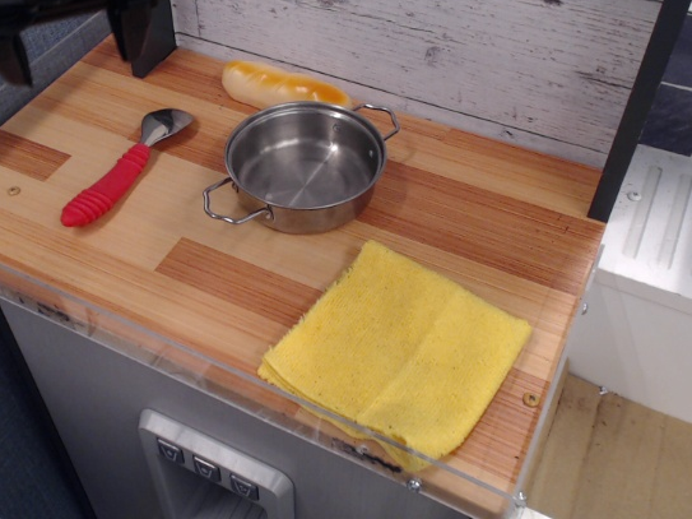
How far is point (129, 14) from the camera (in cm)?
36.3
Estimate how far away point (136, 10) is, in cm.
36.2
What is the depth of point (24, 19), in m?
0.355
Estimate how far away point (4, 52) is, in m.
0.357
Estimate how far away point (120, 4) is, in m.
0.360
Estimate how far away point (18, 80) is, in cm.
38.5
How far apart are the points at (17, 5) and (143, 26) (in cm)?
5.8
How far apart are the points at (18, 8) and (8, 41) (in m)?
0.016
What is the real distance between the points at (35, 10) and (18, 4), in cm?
1.8
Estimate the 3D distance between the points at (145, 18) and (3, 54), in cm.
6.8
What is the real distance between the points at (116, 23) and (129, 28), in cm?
2.1
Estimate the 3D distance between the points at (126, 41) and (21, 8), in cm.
5.3
